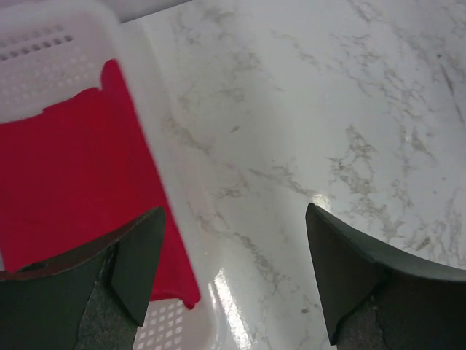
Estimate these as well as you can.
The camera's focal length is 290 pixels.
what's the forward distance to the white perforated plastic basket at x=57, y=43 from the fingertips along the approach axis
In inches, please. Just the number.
7.6
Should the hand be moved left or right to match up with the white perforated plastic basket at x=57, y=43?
left
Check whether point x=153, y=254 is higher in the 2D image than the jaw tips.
no
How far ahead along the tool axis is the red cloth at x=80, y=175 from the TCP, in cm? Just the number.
13.2
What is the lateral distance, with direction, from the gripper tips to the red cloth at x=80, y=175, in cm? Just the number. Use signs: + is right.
-18.2
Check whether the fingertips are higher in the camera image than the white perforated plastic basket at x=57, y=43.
no
